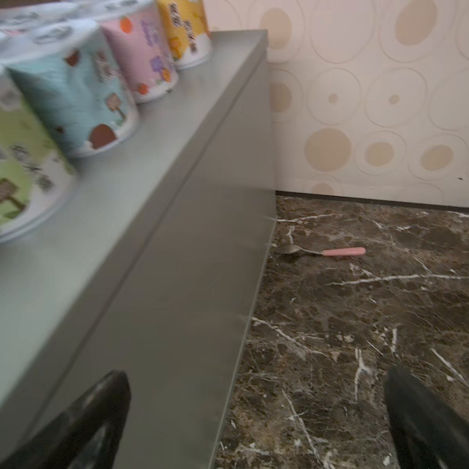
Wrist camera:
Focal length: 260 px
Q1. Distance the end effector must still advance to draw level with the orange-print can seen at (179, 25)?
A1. about 0.260 metres

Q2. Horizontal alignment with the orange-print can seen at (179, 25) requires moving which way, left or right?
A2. left

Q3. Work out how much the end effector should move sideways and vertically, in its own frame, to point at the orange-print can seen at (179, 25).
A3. left: 0.073 metres / up: 0.143 metres

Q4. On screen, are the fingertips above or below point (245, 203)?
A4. below

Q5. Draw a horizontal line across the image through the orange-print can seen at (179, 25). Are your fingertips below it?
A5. yes

